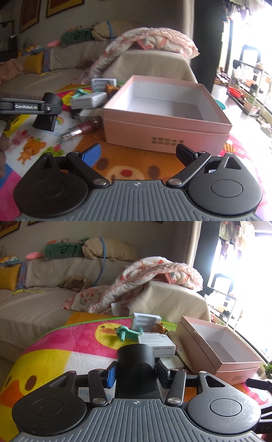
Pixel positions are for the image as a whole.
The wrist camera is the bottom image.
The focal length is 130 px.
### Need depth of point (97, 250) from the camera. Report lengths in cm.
80.3 cm

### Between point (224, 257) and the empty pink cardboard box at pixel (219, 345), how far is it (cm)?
263.0 cm

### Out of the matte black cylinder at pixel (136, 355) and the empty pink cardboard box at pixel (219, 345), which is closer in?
the matte black cylinder

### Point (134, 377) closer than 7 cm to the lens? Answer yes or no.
no

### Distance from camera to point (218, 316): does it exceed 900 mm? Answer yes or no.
yes

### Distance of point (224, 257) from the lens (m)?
1.780 m

